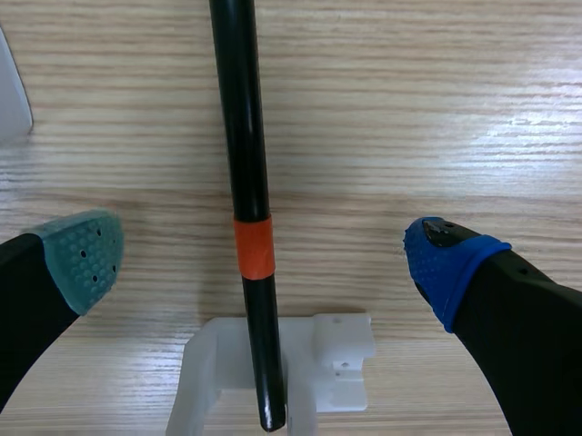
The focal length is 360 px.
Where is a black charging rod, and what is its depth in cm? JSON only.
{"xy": [244, 136], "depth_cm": 10.0}
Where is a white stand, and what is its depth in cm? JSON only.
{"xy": [338, 362], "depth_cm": 15.9}
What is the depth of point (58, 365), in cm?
18.8
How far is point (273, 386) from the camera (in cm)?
14.9
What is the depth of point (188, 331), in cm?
17.9
